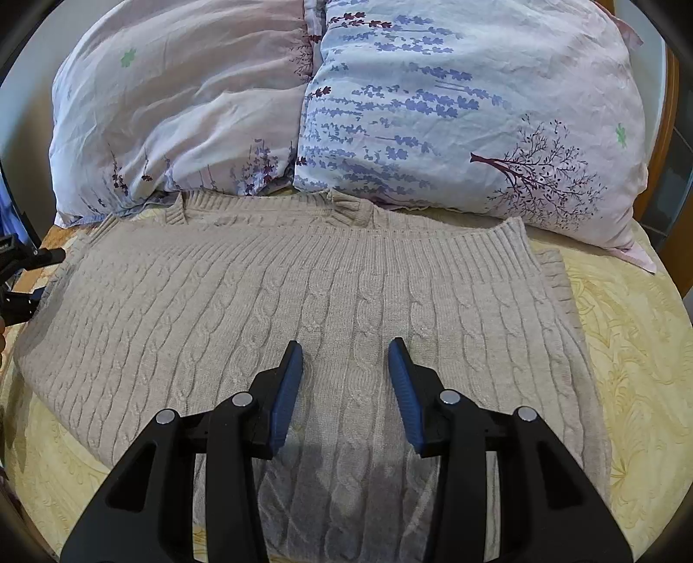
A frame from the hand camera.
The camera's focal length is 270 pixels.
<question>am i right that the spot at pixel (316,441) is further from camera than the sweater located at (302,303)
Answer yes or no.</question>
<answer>No</answer>
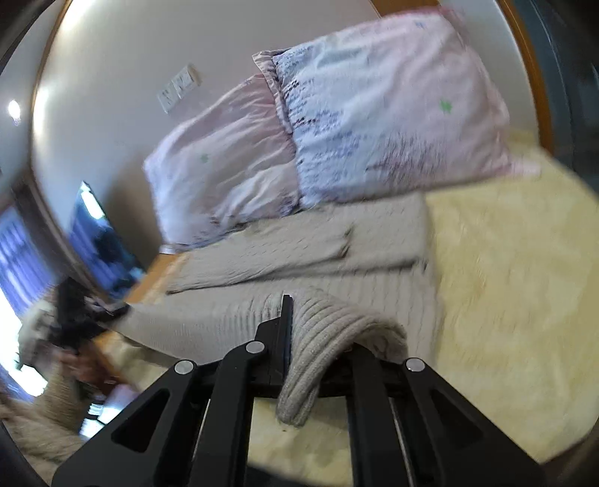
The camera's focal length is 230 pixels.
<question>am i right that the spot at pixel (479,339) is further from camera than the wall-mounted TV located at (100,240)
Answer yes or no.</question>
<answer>No</answer>
